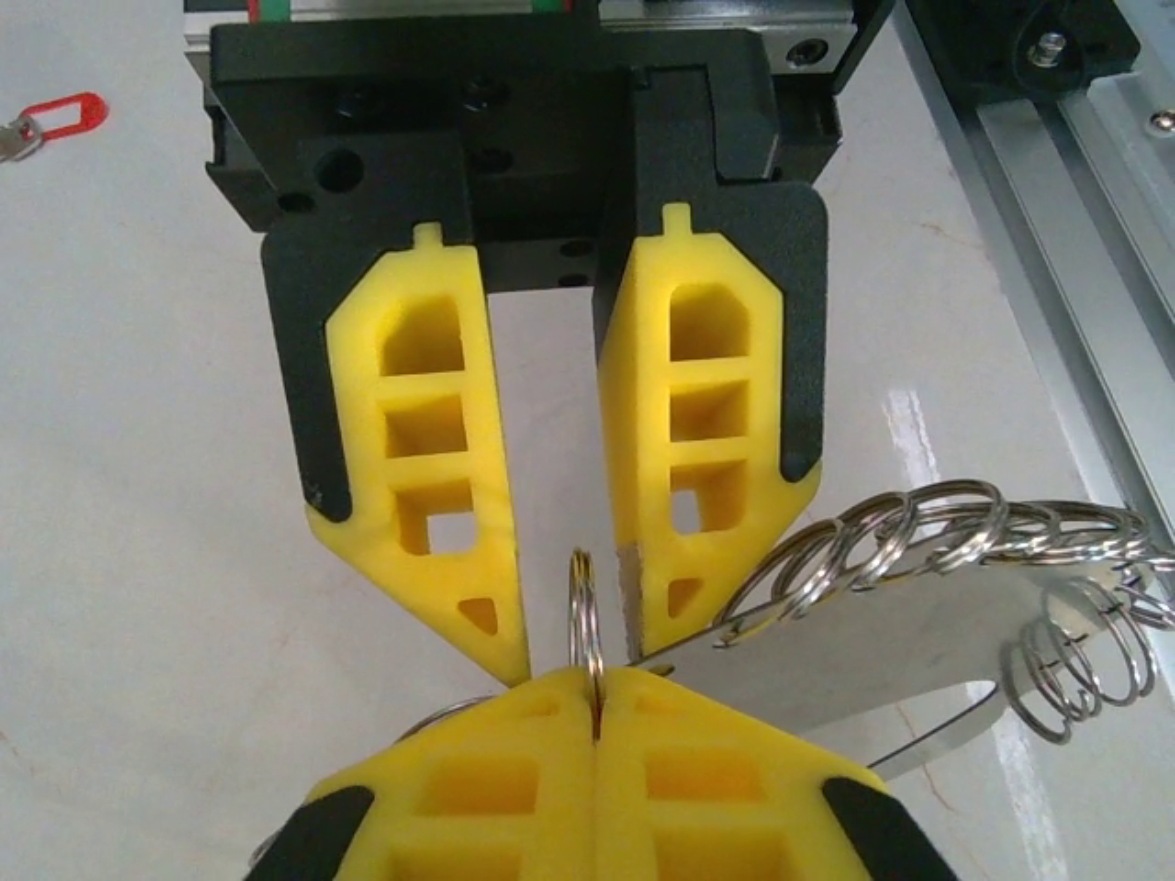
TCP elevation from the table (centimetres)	12.3
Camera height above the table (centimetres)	22.2
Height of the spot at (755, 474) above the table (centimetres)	12.9
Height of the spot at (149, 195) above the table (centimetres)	0.0
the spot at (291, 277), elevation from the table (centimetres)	15.5
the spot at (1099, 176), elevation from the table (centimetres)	0.0
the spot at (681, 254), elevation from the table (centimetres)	14.7
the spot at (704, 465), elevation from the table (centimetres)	12.9
